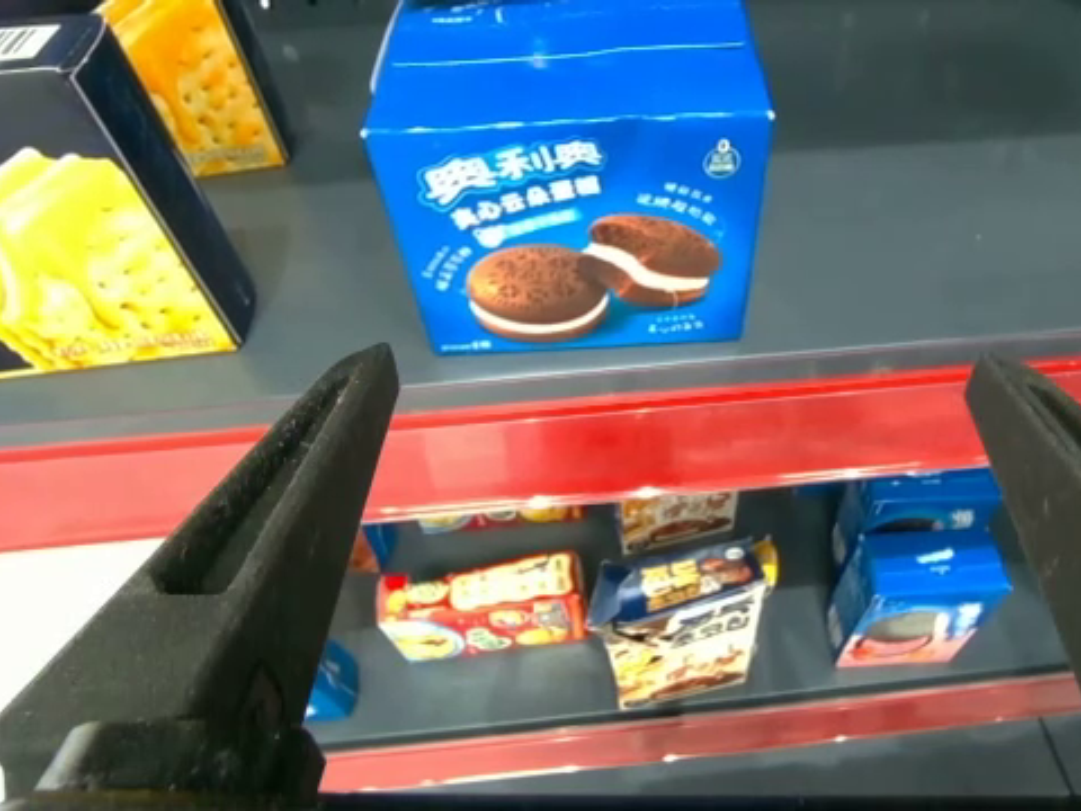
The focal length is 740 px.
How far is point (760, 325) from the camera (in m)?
0.274
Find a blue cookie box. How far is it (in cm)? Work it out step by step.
Pixel: (570, 111)
Endpoints: (377, 176), (764, 176)
Apparent span = 764 - 377 = 387 px
Physical span ~ 11.3 cm
Depth = focal length * physical span / apparent span = 740 * 11.3 / 387 = 21.6 cm
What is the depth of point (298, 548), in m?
0.089
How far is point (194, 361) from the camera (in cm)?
27.3
